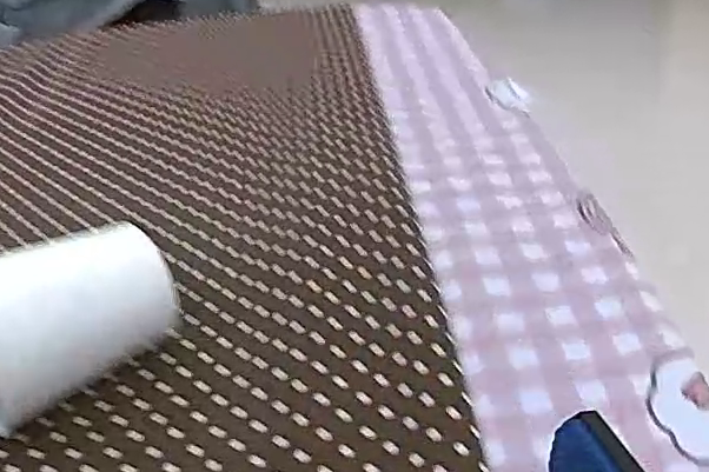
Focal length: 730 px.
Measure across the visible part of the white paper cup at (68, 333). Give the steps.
Real size ≈ 5.8 cm
Opposite edges: (34, 245), (89, 384)
Apparent size = √((89 − 34)² + (384 − 245)²) = 149 px
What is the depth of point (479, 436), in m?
0.25
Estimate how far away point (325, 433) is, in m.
0.26
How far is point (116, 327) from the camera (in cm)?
27.8
